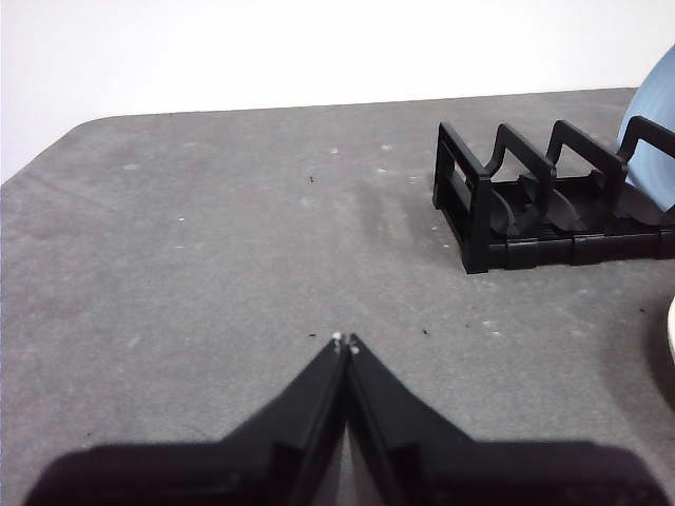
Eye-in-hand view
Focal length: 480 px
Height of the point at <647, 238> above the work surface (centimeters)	1.7
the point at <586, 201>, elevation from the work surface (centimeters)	1.6
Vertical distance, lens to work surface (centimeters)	21.3
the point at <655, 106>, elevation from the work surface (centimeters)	7.9
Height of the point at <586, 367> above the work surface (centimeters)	0.0
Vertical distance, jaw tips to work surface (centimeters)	11.8
